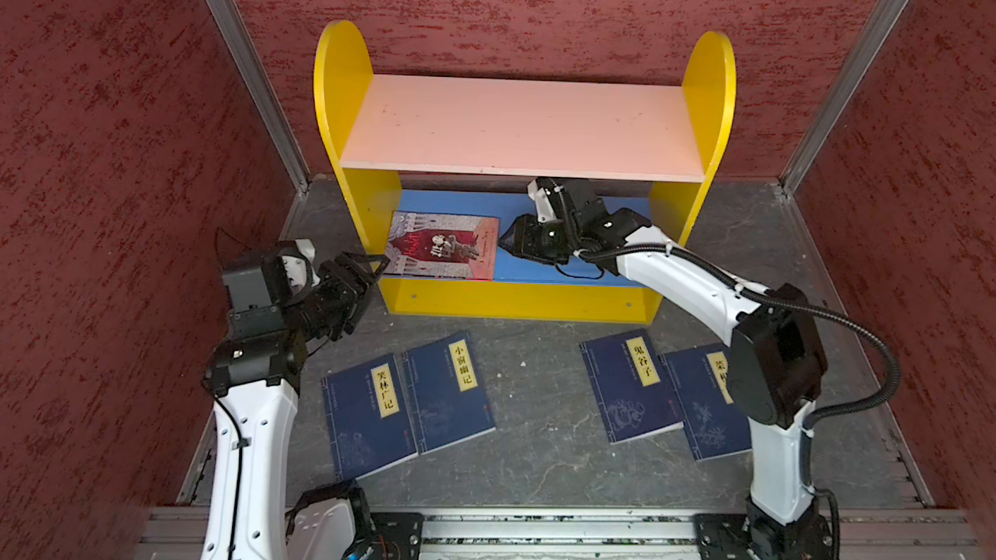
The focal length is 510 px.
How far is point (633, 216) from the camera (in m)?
0.676
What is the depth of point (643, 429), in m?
0.849
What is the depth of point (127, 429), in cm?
72.4
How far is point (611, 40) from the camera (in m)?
0.978
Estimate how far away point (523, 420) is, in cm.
87.4
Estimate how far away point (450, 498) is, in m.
0.796
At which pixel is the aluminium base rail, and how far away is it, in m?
(910, 547), 0.769 m
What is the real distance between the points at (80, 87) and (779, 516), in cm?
103.0
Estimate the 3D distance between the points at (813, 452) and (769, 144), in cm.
67.0
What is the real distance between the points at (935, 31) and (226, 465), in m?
1.149
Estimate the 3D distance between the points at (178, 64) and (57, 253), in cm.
36.5
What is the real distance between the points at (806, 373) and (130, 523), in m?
0.925
